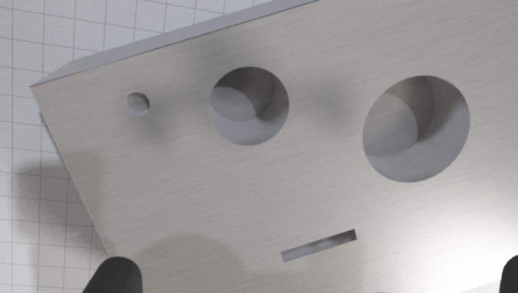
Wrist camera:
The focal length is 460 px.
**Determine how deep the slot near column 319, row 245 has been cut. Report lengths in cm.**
0.6

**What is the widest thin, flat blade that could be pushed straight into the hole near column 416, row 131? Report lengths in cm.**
4.8

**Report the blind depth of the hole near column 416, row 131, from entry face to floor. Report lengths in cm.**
3.1

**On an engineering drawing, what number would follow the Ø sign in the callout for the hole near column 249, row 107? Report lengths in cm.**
3.2

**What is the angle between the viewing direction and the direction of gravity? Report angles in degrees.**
21

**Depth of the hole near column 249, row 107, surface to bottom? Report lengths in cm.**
3.5

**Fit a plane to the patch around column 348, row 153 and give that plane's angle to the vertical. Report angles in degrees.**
90

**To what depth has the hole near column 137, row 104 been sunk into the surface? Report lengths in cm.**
0.7

